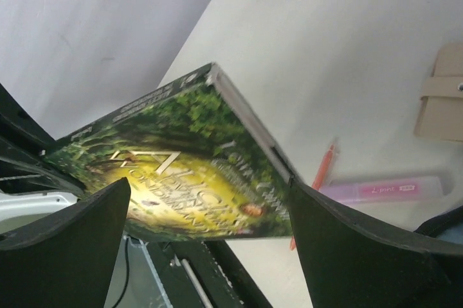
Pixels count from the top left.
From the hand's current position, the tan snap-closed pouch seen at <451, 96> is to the right.
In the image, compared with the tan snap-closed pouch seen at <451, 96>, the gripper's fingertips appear lower.
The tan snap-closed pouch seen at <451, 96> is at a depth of 27.1 cm.
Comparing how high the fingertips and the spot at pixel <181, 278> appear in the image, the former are higher.
